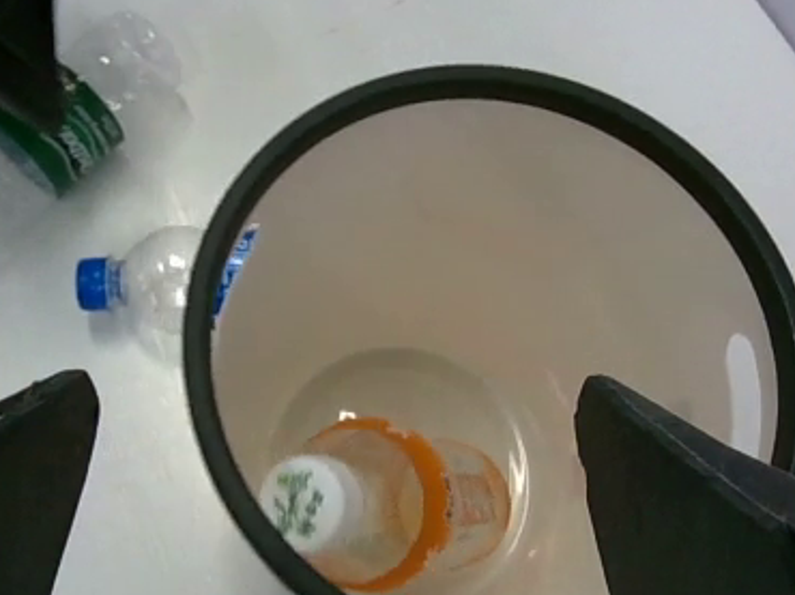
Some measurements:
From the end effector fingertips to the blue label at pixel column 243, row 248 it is 13.2 cm.
